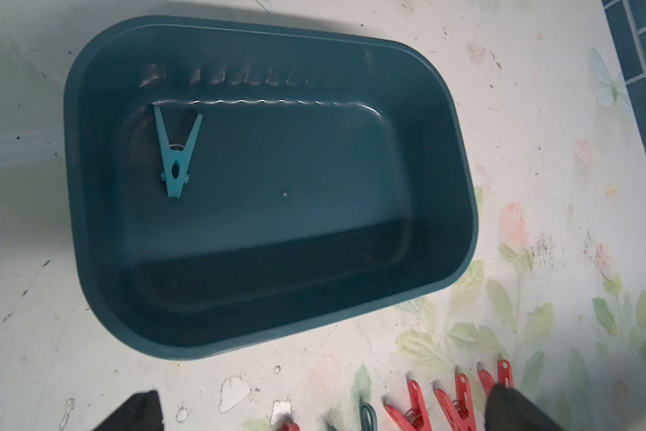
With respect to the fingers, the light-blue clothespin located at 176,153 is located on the left.
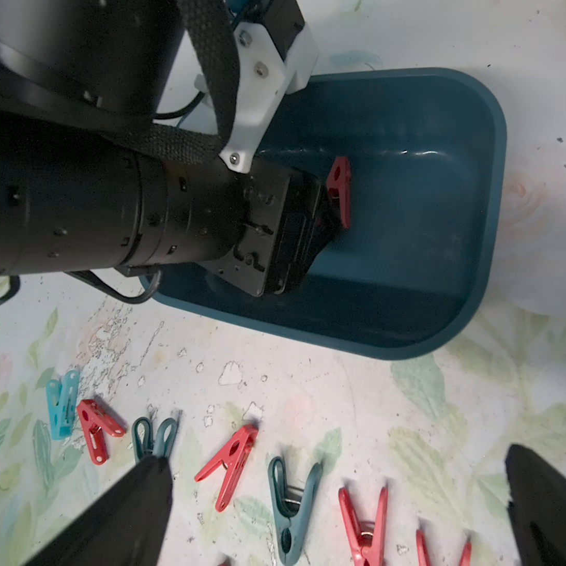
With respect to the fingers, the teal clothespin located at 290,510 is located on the left.
